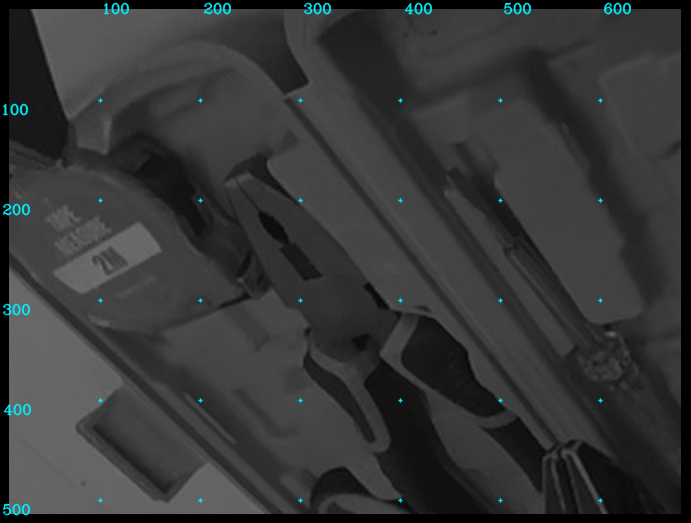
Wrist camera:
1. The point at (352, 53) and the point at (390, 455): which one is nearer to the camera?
the point at (352, 53)
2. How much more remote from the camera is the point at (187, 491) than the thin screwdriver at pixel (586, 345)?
15.5 cm
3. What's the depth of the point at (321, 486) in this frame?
31.8 cm
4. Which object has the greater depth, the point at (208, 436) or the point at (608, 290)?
the point at (208, 436)
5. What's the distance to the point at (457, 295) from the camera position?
22.4 cm
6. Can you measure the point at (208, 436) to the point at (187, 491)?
8.5 cm
